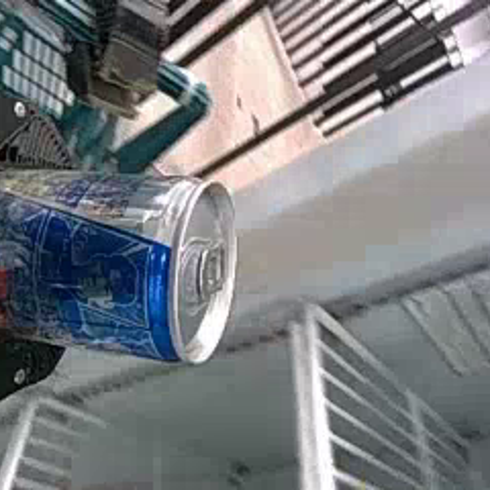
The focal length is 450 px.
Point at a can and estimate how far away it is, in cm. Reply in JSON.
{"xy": [76, 258], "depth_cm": 11.6}
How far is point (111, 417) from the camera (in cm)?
44.9
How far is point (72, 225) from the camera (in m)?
0.118
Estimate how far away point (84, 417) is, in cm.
43.7
